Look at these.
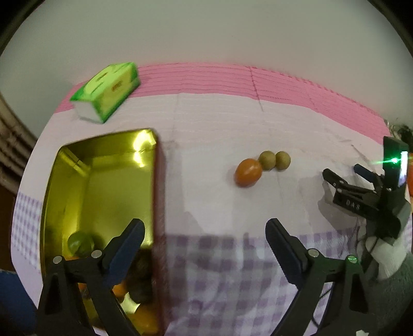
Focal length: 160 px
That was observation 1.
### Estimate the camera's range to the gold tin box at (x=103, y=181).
~0.198 m

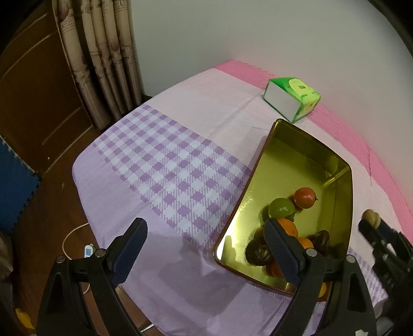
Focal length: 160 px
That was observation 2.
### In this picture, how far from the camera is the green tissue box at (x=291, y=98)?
~0.272 m

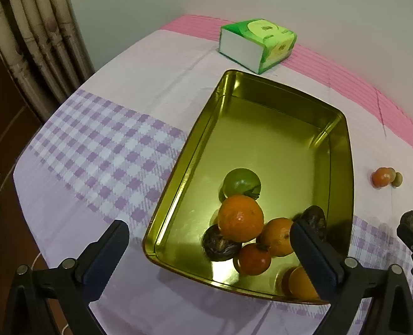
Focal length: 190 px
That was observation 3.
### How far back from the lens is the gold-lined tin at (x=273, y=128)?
~0.248 m

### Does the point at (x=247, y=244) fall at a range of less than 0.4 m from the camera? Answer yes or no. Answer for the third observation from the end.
yes

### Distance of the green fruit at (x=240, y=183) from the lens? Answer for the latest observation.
~0.177 m

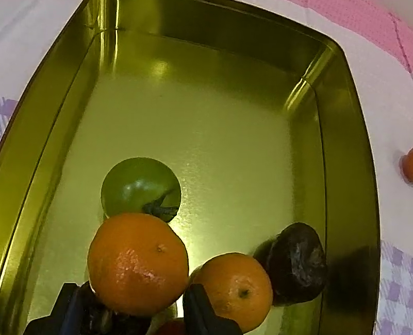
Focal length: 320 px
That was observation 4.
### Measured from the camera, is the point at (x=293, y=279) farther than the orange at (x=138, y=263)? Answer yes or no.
yes

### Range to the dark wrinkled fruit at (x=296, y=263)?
~0.142 m

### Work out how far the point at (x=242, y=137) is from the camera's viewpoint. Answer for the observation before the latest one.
~0.239 m

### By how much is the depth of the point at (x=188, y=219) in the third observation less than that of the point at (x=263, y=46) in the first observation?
0.087 m

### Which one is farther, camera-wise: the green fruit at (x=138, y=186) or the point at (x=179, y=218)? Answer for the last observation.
the point at (x=179, y=218)

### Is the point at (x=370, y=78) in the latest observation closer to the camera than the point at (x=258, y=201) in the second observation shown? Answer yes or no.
no

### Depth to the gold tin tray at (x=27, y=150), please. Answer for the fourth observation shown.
~0.138 m

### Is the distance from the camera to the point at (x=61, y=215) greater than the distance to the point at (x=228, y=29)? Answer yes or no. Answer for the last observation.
no

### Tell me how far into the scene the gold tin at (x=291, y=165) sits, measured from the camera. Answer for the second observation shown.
~0.248 m

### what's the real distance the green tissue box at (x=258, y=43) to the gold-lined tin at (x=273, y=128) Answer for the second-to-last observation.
~0.148 m

